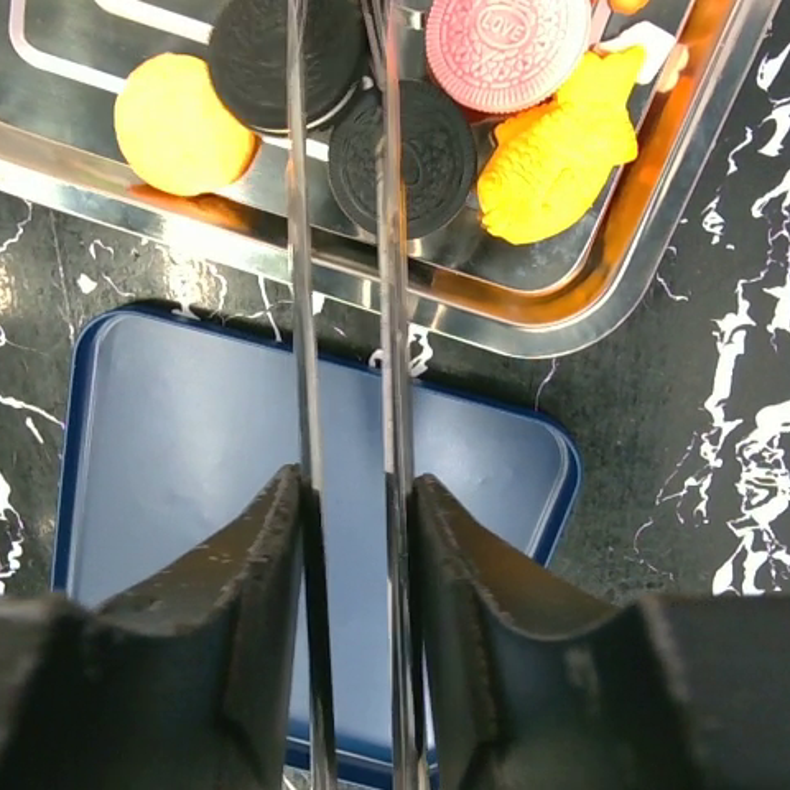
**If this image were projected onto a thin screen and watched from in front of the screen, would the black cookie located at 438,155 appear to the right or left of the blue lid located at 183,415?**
right

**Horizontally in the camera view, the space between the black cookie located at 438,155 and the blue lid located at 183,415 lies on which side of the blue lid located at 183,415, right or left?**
right

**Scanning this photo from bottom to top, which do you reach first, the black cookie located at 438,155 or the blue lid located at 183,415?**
the blue lid

